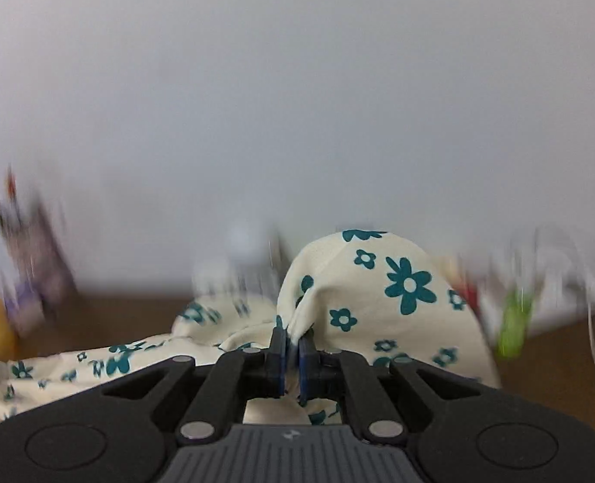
What distance is the green bottle near (514,324) from the camera at in inches? Just the number.
Answer: 12.3
Judging from the image, how far is the plain white wall near (293,95) from the green bottle near (514,324) in inches? Just the number.
Answer: 15.7
From where this photo was taken, how far away is the plain white wall near (293,95) in inches? Just the number.
Answer: 15.5
Need the farther of the point at (188,227) and the point at (521,206) from the camera.
Answer: point at (188,227)
Which is farther out, the point at (551,310) or the point at (310,176)?
Answer: point at (310,176)
Estimate depth: the point at (488,67). Measure in inches. Just the number.
Answer: 11.7
